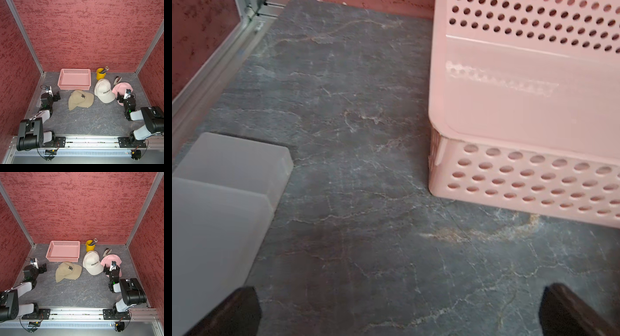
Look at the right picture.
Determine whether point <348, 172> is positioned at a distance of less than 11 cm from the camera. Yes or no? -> No.
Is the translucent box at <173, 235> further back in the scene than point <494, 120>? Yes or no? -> No.
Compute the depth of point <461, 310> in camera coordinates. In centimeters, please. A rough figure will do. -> Estimated at 21 cm.
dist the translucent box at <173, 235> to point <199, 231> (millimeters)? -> Looks like 14 mm.
